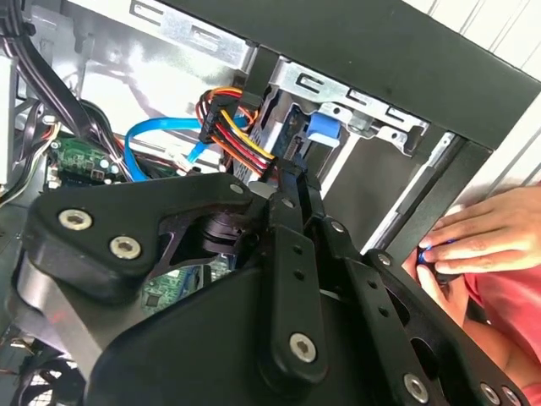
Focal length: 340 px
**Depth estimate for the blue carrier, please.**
16.8 cm

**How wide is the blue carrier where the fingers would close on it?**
1.7 cm

